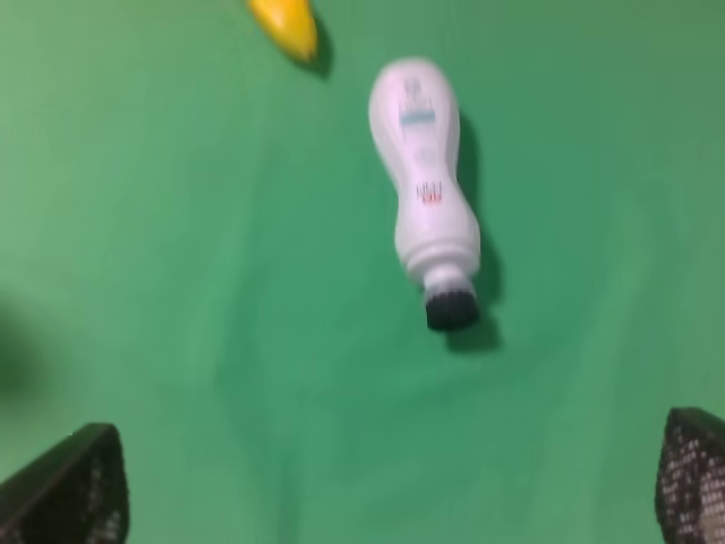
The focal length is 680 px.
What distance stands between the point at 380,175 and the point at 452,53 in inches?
3.82

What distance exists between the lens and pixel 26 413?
0.34m

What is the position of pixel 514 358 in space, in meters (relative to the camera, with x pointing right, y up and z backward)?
(0.076, -0.040, -0.335)

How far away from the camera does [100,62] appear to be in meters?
0.45

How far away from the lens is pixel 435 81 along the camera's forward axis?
359 millimetres

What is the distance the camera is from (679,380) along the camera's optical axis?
0.32m

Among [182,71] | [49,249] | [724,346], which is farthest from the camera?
[182,71]

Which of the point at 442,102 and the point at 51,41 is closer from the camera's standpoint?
the point at 442,102

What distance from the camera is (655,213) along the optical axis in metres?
0.36

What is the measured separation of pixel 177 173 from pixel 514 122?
0.653 feet

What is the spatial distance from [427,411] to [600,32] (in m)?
0.26

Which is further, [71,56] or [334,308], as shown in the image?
[71,56]

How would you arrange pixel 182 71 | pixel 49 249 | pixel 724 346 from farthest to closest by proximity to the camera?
pixel 182 71, pixel 49 249, pixel 724 346

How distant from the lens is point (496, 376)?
332mm

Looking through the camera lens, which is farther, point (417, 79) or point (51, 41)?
point (51, 41)

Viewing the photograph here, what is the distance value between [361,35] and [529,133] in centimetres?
12.7

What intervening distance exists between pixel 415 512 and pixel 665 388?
0.13 metres

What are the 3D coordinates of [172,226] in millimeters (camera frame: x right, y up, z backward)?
(-106, 28, -387)

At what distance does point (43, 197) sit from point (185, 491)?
19.8cm

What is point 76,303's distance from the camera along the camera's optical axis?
37.0 centimetres

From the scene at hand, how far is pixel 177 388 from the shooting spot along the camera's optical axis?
34.4 centimetres

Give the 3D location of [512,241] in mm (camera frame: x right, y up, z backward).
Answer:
(81, 18, -363)

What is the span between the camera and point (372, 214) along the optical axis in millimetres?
379
